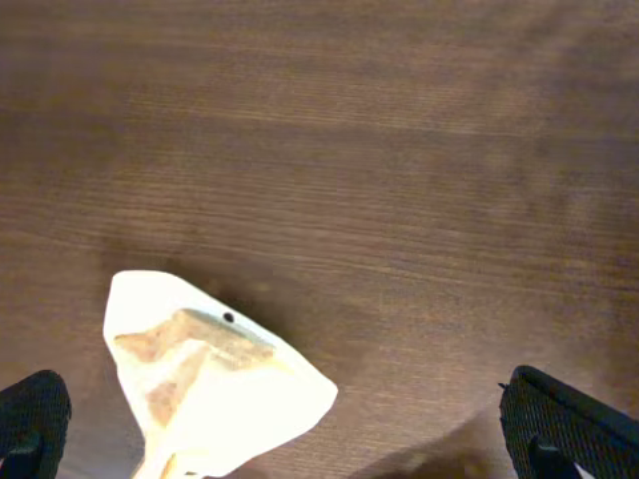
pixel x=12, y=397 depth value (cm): 7.5
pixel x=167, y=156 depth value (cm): 31.7
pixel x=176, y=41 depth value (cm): 33.7
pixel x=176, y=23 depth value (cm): 34.1
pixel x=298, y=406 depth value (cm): 24.2
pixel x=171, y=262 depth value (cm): 30.0
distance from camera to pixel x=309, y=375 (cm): 24.1
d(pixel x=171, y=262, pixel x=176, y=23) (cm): 19.5
